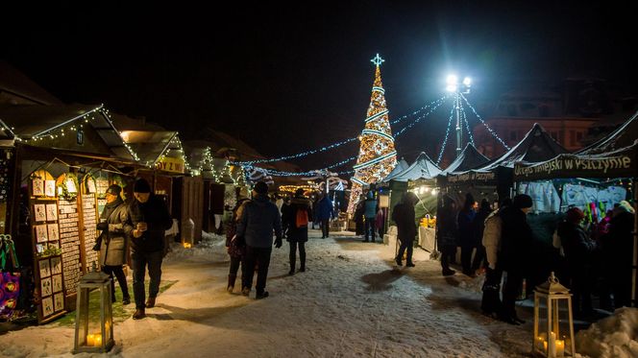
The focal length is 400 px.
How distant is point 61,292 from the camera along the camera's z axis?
6.20m

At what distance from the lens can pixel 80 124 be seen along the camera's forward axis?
8.56 meters

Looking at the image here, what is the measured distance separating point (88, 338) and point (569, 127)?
47375 mm

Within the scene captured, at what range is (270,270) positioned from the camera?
10.0 meters

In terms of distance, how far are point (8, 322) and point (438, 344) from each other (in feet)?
18.8

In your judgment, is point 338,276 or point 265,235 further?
point 338,276

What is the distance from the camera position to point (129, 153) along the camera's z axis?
9.95 meters

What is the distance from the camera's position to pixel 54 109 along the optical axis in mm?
7730

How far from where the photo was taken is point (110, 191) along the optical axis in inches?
260

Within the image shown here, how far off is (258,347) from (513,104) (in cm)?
4503

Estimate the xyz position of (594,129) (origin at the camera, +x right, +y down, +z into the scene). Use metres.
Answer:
(24.94, -4.53, 36.44)

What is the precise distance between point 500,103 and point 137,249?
145 feet

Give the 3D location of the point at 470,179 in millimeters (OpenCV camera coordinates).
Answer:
(3793, 24, 10078)

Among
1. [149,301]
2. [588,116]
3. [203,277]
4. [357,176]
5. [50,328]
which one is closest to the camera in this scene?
[50,328]

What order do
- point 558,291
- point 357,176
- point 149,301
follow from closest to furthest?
point 558,291
point 149,301
point 357,176

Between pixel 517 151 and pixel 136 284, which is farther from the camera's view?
pixel 517 151

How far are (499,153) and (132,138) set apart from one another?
138 ft

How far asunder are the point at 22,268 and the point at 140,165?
11.0 feet

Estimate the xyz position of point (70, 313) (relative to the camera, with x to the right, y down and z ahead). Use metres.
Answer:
(-3.88, 2.10, 6.29)

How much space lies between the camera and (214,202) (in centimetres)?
1839

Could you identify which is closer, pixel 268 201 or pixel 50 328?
pixel 50 328

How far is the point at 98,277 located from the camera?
455 cm

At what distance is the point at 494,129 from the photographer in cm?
4288
